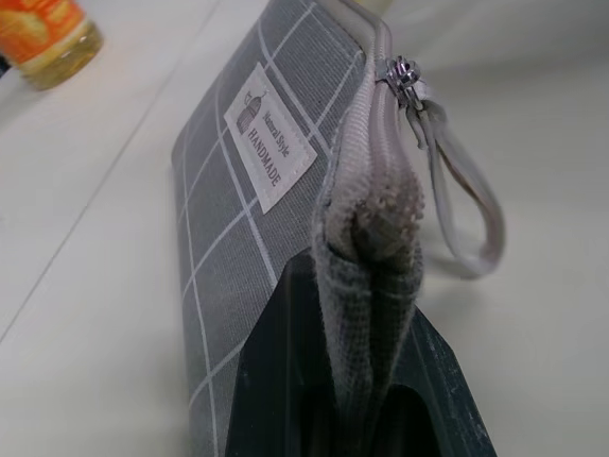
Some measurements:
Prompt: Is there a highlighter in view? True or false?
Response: false

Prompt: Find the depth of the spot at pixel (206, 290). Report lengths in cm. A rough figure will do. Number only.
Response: 15

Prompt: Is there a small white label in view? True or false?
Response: true

